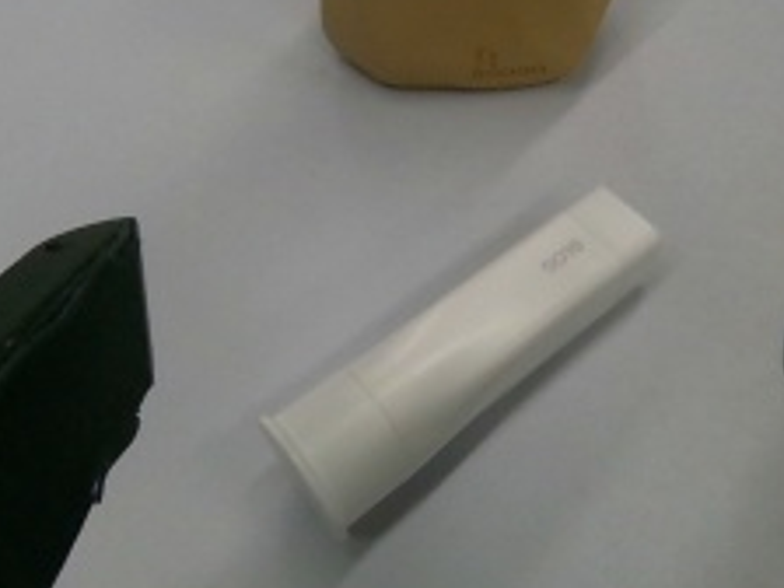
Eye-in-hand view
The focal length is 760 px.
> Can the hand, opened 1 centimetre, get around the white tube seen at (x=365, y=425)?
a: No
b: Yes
a
